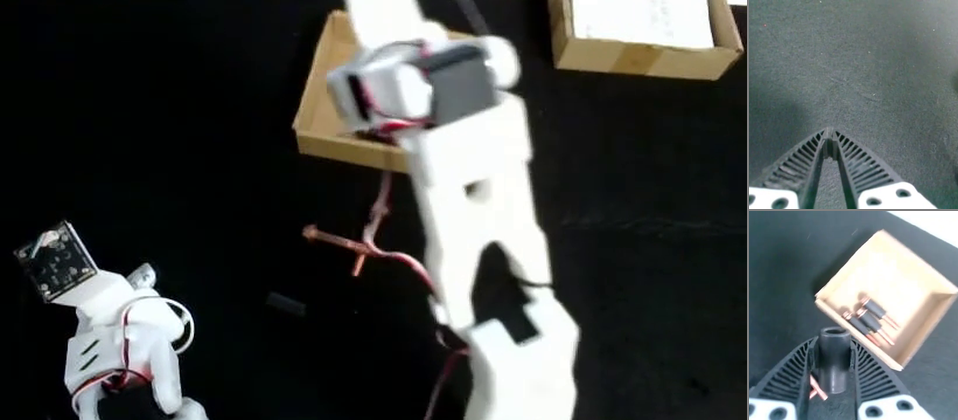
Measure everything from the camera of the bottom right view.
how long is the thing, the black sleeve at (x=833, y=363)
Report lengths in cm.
4.2

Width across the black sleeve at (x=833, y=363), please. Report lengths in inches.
0.8

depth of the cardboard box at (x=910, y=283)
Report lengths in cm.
34.1

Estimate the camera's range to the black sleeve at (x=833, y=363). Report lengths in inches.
4.7

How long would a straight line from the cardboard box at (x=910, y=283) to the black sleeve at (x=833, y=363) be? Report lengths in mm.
268

